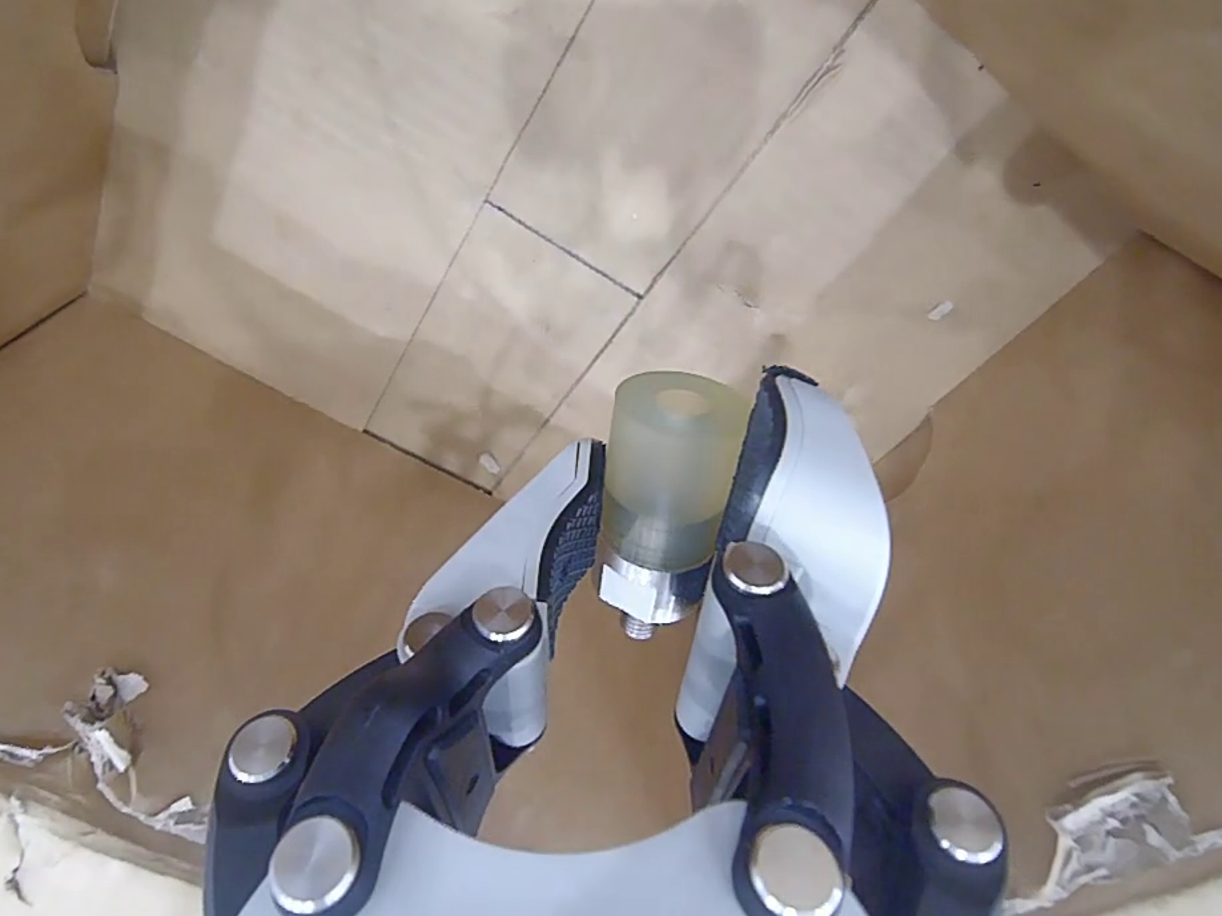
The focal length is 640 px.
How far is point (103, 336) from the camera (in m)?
0.22
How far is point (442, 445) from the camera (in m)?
0.26
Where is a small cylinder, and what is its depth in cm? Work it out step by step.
Location: (660, 450)
Edge pixels: (645, 629), (687, 373)
Span in pixels = √((687 − 645)² + (629 − 373)²) = 259 px
Real span ≈ 4.6 cm
Depth = focal length × real span / span in pixels = 640 × 4.6 / 259 = 11.4 cm
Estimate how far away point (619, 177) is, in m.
0.20
